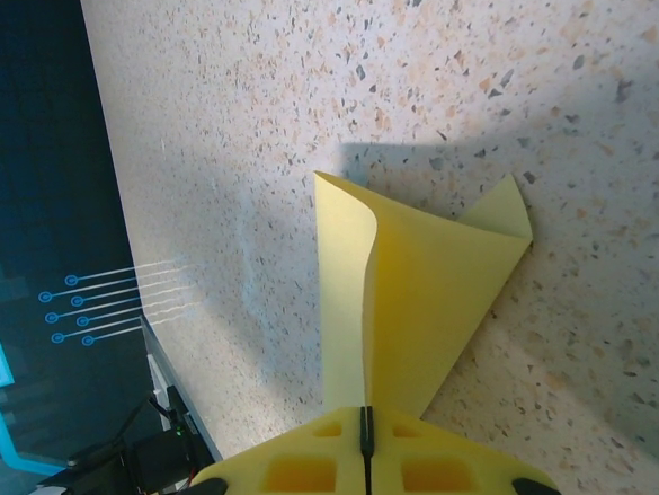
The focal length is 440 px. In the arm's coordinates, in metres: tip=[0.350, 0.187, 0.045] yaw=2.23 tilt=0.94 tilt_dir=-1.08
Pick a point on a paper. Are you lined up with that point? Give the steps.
Paper: at (428, 297)
Spot straight below the gripper: (487, 371)
Error right in the image ≈ -0.008 m
Error up in the image ≈ 0.021 m
Image right, in the arm's axes = (cos(yaw), sin(yaw)) = (cos(2.23), sin(2.23)) = (-0.612, 0.790)
Image up, in the arm's axes = (-sin(yaw), cos(yaw)) = (-0.790, -0.612)
Move = error right × image right + error up × image up = -0.008 × (-0.612, 0.790) + 0.021 × (-0.790, -0.612) = (-0.012, -0.019) m
Goal = tip + move = (0.350, 0.187) + (-0.012, -0.019) = (0.338, 0.168) m
Length of the move = √((-0.012)² + (-0.019)²) = 0.022 m
Lined up (within 0.02 m)? 0.022 ≥ 0.02, so no
